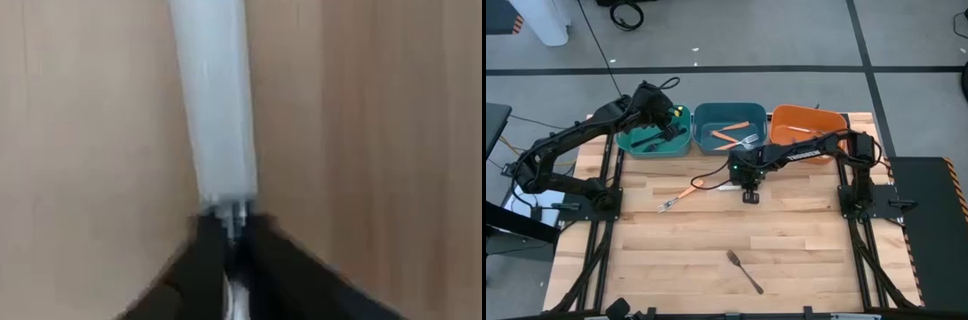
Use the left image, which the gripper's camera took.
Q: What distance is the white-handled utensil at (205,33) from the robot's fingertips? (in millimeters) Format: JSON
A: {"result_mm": 45}
